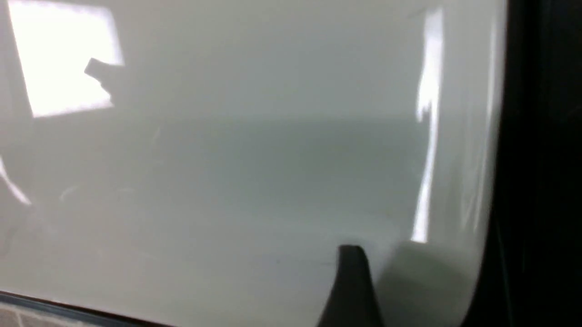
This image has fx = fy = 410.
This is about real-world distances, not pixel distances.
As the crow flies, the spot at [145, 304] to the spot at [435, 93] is 6 inches.
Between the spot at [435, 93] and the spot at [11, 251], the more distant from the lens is the spot at [11, 251].
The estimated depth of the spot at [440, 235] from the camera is 5 inches.
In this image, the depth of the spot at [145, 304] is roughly 7 inches.
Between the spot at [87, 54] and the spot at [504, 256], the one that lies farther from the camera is the spot at [87, 54].
